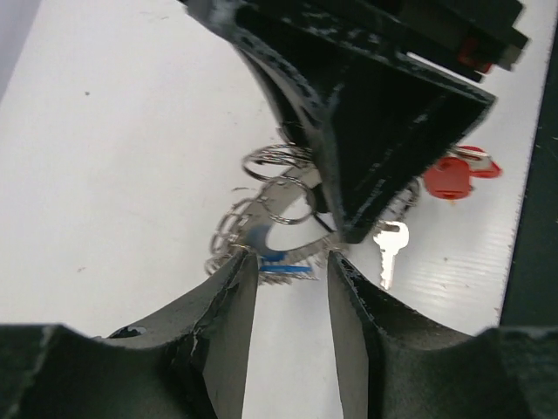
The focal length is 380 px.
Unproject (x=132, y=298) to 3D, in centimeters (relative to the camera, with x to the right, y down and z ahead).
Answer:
(-15.0, 9.1, 39.5)

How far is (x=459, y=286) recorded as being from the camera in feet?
0.87

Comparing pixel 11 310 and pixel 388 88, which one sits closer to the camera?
pixel 388 88

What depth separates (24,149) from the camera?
1.755ft

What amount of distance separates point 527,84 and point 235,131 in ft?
0.84

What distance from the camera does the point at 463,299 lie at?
0.859 ft

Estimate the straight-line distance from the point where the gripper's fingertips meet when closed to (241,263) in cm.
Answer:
2.7

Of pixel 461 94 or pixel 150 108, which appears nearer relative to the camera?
pixel 461 94

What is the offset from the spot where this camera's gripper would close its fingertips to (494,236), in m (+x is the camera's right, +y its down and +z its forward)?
(0.149, -0.001, 0.113)

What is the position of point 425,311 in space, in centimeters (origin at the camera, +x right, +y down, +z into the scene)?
(10.7, 7.4, 27.1)

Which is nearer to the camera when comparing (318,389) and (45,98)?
(318,389)

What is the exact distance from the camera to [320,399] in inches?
11.40

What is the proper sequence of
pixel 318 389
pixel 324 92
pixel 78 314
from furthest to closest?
pixel 78 314 > pixel 318 389 > pixel 324 92

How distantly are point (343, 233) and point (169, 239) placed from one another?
0.893ft

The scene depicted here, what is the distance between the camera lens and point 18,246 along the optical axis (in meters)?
0.49

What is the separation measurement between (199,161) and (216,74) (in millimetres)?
100

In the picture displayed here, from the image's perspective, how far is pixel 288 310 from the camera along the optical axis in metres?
0.32

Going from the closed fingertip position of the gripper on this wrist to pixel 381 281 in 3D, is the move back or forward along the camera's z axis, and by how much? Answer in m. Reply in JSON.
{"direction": "forward", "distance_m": 0.136}

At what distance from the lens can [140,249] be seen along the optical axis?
40.6 centimetres

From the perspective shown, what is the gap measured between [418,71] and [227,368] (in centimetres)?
9.4

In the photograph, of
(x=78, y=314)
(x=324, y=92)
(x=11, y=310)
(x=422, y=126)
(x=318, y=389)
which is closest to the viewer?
(x=324, y=92)

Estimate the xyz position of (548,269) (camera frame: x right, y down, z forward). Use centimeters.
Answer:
(18.1, 4.0, 24.3)

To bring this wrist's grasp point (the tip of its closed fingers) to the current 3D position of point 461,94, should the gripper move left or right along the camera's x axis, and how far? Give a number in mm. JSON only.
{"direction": "right", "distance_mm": 53}

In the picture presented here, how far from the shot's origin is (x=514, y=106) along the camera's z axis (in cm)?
27.5

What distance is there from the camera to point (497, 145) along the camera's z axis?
275 millimetres

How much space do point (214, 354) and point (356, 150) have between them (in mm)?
80

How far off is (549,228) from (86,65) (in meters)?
0.56
